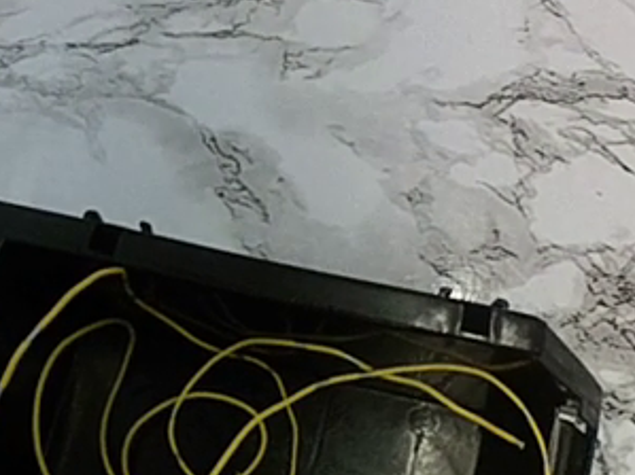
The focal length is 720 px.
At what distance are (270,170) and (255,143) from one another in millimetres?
13

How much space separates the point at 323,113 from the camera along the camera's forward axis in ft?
0.893

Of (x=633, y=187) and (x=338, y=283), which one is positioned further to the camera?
(x=633, y=187)

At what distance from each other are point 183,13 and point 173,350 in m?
0.143

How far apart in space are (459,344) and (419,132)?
0.123 m

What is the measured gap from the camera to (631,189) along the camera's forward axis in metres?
0.269

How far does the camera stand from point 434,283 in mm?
250

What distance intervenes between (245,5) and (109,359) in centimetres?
15.6

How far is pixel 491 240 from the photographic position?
257 millimetres

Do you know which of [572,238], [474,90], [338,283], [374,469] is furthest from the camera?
[474,90]

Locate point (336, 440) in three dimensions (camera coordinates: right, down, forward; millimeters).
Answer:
(7, 65, 226)

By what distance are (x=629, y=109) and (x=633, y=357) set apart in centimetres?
10.5

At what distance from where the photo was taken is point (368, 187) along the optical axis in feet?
0.859

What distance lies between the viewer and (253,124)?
0.881ft

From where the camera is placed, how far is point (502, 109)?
278 mm

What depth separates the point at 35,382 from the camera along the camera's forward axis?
187 mm

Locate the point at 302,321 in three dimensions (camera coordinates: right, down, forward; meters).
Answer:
(-0.004, 0.021, 0.175)

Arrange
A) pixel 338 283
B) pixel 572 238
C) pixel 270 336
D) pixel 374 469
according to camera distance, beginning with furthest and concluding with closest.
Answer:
pixel 572 238, pixel 374 469, pixel 270 336, pixel 338 283

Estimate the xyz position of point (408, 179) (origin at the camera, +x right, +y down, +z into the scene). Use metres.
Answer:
(0.034, -0.022, 0.264)

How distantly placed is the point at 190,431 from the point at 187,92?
0.130 meters

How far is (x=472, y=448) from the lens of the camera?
8.96 inches

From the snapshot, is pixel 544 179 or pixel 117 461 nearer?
pixel 117 461
